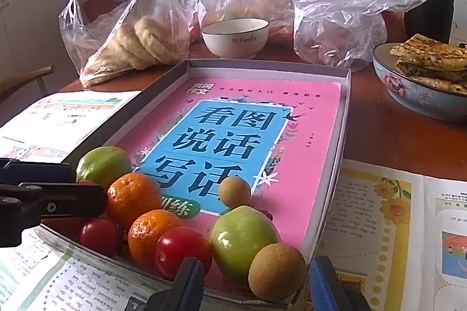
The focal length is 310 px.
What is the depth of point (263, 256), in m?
0.14
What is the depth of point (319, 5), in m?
0.38
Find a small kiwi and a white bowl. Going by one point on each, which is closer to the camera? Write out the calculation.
Small kiwi: at (277, 272), depth ≈ 13.0 cm
White bowl: at (230, 38), depth ≈ 43.5 cm
Comparison: 13.0 < 43.5
Answer: small kiwi
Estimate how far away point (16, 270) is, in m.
0.20
